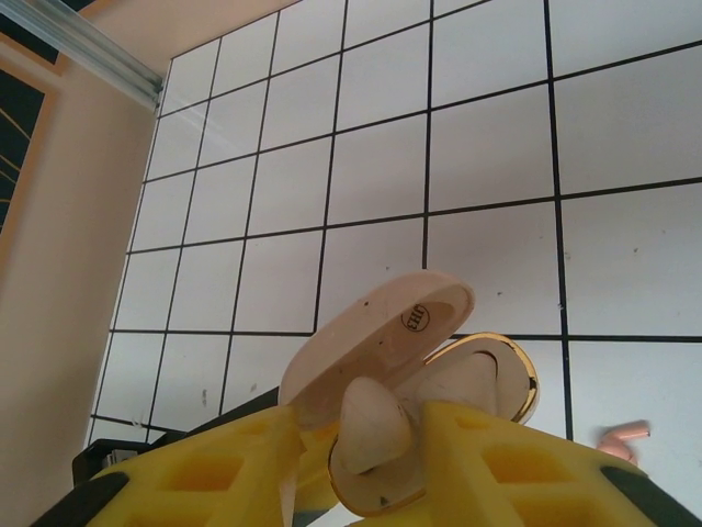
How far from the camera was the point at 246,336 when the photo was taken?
16.60 inches

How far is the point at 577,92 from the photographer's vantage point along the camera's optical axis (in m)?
0.32

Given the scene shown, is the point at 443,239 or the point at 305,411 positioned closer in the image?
the point at 305,411

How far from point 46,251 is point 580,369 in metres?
0.60

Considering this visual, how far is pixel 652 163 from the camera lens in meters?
0.29

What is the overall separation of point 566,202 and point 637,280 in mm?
70

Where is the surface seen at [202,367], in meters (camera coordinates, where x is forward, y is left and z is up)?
(0.439, 0.151, -0.101)

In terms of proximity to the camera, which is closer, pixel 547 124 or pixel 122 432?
pixel 547 124

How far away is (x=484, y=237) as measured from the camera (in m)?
0.33

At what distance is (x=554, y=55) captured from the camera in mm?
341

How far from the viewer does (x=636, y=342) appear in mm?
265

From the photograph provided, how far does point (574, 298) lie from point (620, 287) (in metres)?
0.03

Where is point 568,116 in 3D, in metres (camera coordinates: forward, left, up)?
(0.322, -0.164, 0.113)

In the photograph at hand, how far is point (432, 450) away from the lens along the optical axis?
0.271ft

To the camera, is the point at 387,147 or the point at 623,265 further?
the point at 387,147

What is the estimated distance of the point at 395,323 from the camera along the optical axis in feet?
0.33

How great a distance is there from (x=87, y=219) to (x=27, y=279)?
0.358 ft
